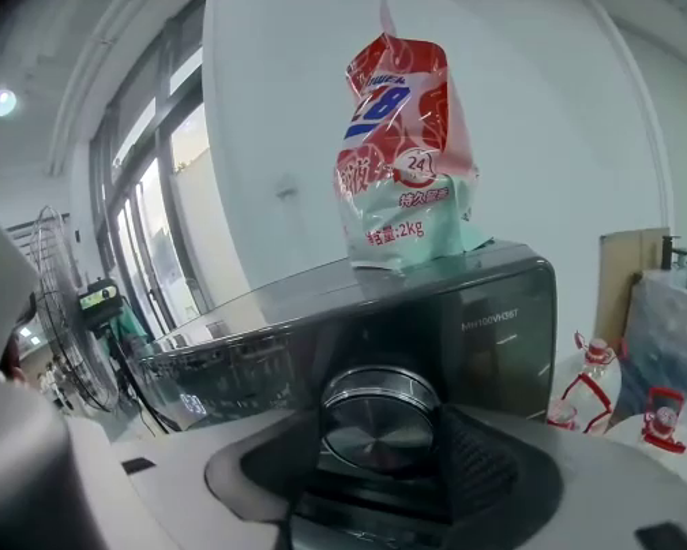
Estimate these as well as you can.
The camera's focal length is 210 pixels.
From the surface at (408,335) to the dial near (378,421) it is 4.0 cm.
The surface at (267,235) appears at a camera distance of 101.2 cm.
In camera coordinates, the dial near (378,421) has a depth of 7.3 cm.
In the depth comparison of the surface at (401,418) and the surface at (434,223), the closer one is the surface at (401,418).
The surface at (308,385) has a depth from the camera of 9.9 cm.
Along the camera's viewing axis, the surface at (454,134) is 12.1 cm out.
